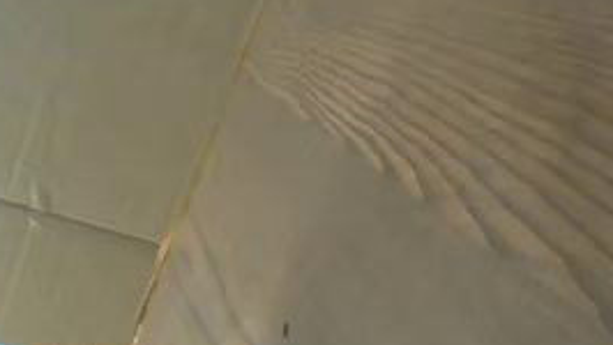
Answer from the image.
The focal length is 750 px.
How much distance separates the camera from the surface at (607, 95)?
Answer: The depth at the surface at (607, 95) is 14.0 inches.
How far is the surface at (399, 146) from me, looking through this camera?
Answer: In this image, the depth of the surface at (399, 146) is roughly 20.1 inches.
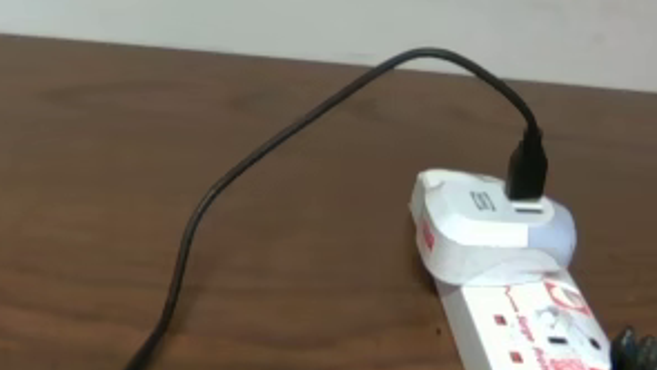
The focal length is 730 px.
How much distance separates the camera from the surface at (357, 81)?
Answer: The depth at the surface at (357, 81) is 21.3 inches.
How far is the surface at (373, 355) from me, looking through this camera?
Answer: In this image, the depth of the surface at (373, 355) is roughly 13.2 inches.
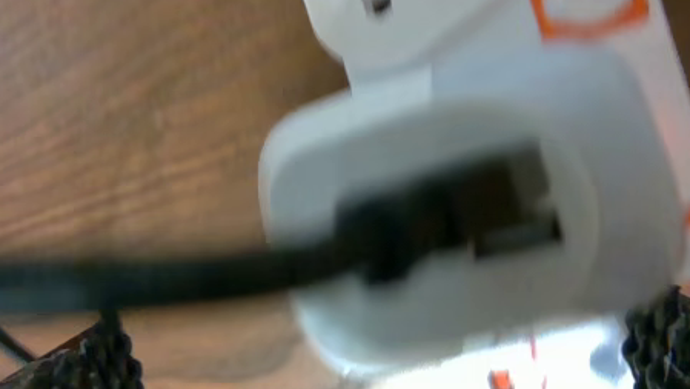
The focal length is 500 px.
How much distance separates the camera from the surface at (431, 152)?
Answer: The depth at the surface at (431, 152) is 2.9 inches.
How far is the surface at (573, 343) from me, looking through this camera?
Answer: In this image, the depth of the surface at (573, 343) is roughly 4.1 inches.
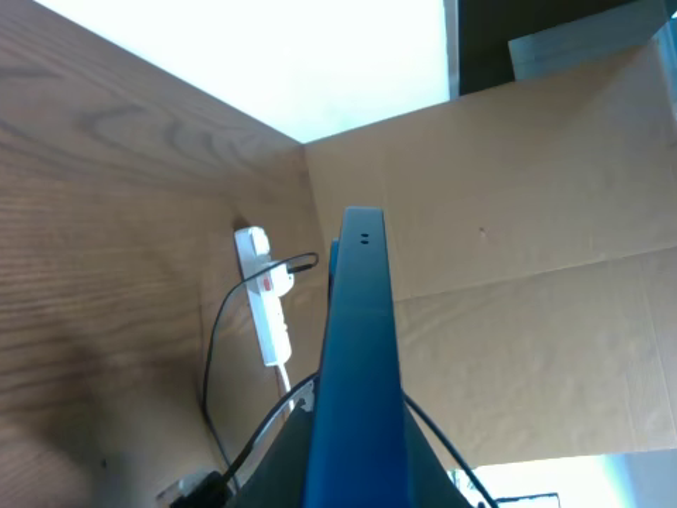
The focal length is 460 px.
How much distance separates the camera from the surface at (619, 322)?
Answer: The depth at the surface at (619, 322) is 35.4 inches.
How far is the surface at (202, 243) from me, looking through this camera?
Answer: In this image, the depth of the surface at (202, 243) is roughly 23.3 inches.
